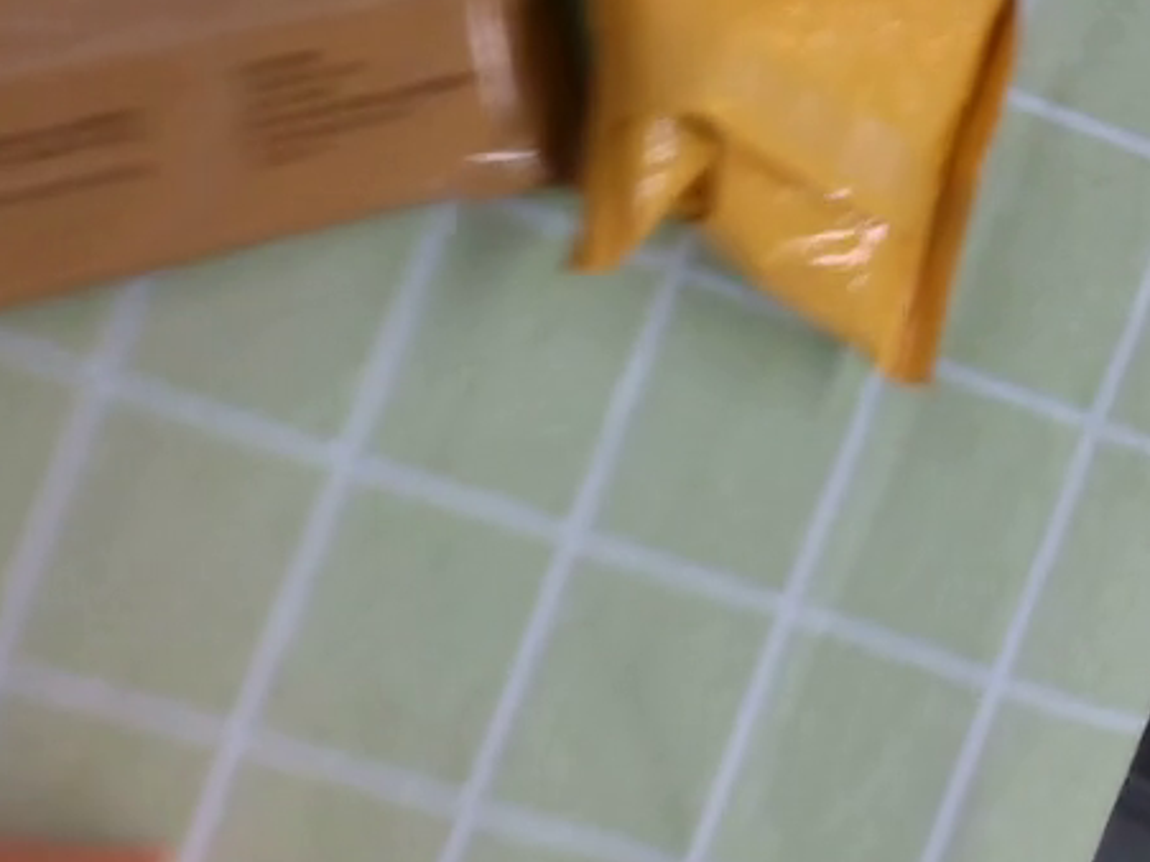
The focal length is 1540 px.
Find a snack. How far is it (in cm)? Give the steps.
Position in the image: (801, 82)
Opposite edges: (593, 35), (977, 167)
Size in the image = sqrt((977 - 593)^2 + (167 - 35)^2) = 406 px
Actual size ≈ 6.7 cm
Distance from the camera = focal length * actual size / size in the image = 1540 * 6.7 / 406 = 25.4 cm
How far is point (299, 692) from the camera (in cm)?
25.6
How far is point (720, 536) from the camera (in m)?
0.27
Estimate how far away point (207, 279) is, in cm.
24.8
